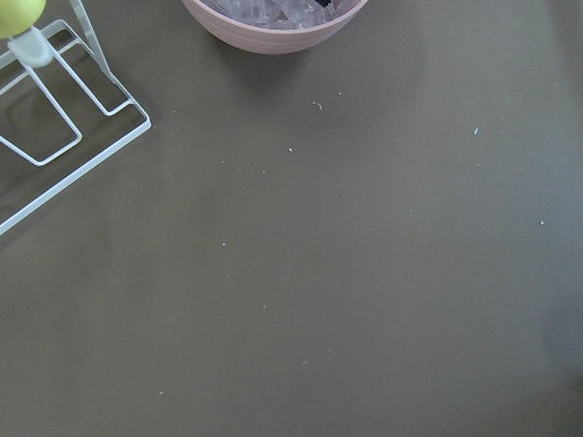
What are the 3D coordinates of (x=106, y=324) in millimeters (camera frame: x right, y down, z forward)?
(-154, 88, 411)

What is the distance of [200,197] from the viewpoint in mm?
446

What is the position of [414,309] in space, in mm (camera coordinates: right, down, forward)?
(113, 84, 455)

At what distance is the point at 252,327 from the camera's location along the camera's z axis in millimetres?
429

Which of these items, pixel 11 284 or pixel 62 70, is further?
pixel 62 70

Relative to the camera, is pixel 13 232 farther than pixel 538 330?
No

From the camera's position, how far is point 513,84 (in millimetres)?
526

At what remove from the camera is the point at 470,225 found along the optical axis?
0.482m

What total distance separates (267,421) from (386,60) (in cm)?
36.6

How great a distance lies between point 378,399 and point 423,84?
1.027 ft

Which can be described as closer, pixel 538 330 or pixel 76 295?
pixel 76 295

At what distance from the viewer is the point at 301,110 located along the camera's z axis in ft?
1.576

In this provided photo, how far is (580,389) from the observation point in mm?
464

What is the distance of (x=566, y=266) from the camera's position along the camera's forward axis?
489 mm

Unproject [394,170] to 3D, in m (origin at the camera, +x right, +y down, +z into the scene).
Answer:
(0.101, -0.047, 0.482)

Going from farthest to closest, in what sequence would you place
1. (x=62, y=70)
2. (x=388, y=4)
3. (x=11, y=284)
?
(x=388, y=4), (x=62, y=70), (x=11, y=284)

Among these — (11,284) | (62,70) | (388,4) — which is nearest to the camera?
(11,284)

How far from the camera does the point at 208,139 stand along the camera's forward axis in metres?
0.459

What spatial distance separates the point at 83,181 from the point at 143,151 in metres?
0.058

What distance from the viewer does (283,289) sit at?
1.445 feet

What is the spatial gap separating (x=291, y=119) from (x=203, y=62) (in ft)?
0.331

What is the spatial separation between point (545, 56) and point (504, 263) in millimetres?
243

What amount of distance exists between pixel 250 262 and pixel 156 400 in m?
0.137
